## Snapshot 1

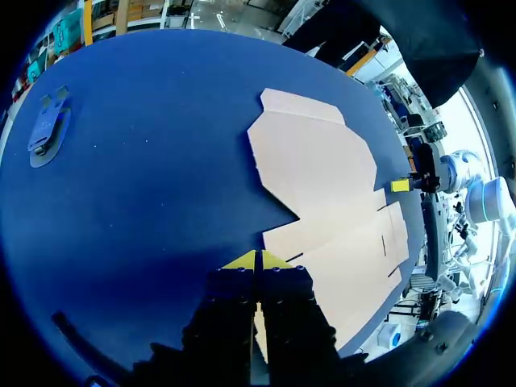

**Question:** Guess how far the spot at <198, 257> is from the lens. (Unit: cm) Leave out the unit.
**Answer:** 12.6

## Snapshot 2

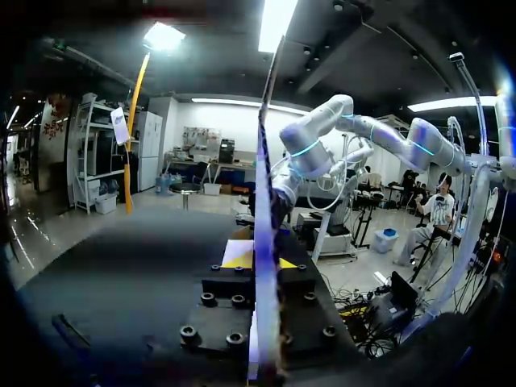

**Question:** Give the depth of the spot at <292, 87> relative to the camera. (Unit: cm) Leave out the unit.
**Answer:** 422.8

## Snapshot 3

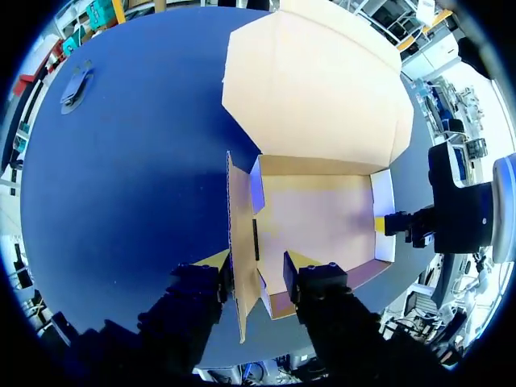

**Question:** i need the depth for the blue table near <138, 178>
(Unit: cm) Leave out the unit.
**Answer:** 15.0

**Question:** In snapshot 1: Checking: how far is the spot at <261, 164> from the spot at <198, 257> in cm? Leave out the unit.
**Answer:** 10.9

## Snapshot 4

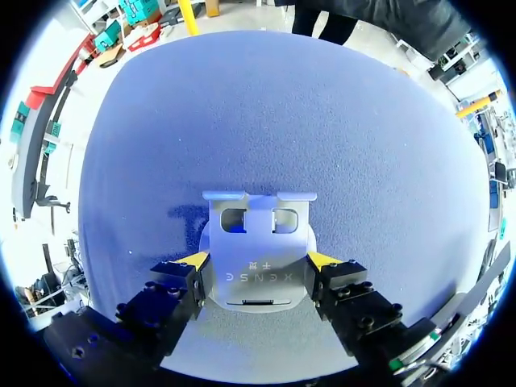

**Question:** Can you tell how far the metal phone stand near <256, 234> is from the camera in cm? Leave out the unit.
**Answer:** 9.9

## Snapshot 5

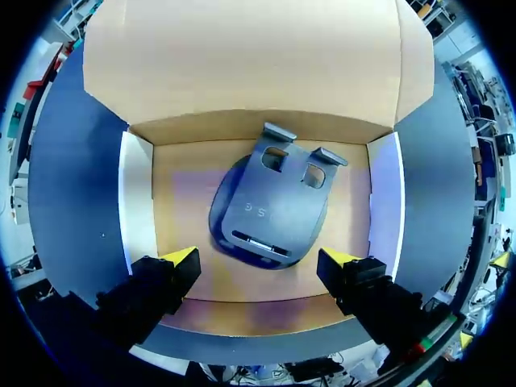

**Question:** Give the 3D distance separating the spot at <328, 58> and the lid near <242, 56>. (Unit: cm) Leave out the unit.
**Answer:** 4.5

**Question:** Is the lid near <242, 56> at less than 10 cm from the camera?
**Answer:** Yes

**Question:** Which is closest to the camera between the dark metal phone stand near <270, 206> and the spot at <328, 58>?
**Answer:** spot at <328, 58>

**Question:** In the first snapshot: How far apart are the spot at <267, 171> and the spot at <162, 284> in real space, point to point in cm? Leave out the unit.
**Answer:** 14.7

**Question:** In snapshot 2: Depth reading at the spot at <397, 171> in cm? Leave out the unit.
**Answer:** 469.4

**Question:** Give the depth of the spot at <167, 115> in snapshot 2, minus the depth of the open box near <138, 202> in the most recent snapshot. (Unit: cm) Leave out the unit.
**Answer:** 383.5

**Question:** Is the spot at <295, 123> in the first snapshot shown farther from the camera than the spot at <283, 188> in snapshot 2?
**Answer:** No

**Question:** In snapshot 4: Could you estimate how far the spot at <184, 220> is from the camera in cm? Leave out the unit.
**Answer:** 11.7

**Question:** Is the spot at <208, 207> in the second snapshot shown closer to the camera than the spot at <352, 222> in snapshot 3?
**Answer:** No

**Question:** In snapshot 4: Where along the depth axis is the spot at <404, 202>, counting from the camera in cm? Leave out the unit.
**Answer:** 12.6

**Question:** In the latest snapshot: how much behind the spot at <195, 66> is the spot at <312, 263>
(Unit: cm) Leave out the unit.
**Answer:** 5.8

